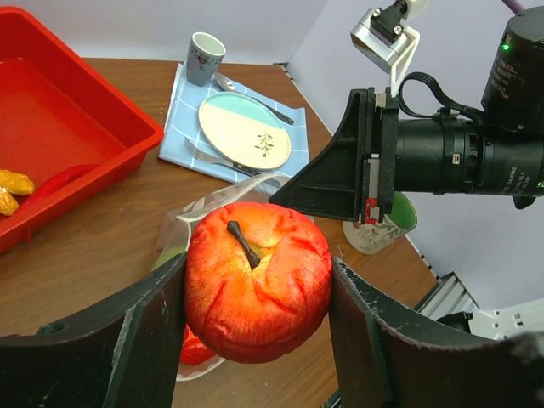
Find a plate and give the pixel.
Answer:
[244,130]

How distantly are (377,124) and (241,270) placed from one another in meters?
0.176

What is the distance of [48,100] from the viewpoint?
1.664 ft

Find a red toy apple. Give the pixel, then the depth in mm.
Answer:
(257, 279), 114 mm

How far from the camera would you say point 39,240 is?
1.327ft

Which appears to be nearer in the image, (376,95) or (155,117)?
(376,95)

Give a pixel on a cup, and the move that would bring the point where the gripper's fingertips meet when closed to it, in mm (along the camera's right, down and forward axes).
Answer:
(203, 57), offset (-135, -315, 492)

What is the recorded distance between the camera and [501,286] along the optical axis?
73.7 centimetres

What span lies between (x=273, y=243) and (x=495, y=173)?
187mm

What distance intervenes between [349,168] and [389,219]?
382 mm

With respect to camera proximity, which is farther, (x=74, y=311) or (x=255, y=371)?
(x=255, y=371)

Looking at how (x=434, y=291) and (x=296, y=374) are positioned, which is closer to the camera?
(x=296, y=374)

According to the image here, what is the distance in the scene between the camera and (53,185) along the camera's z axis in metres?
0.411

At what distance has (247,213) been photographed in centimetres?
13.4

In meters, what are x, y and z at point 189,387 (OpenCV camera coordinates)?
(-0.107, 0.220, 0.401)

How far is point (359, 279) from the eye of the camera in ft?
0.363

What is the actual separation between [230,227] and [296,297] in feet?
0.117

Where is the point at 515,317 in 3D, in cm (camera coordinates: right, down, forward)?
(32.8, 15.2, 45.1)

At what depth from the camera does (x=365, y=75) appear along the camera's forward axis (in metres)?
0.834

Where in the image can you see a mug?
(382, 232)

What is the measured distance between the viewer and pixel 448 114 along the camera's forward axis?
0.800 ft
